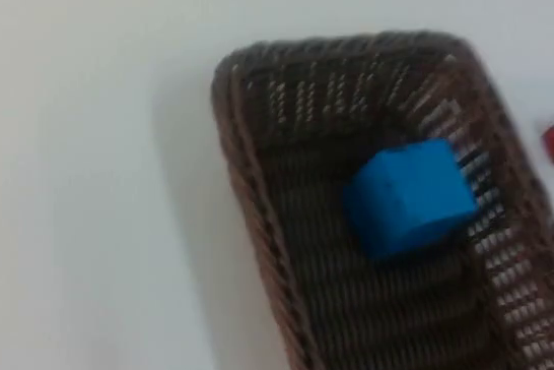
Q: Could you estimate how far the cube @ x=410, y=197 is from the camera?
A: Measured from the camera, the cube @ x=410, y=197 is 35.4 centimeters away.
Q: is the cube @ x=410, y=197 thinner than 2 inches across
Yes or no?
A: No
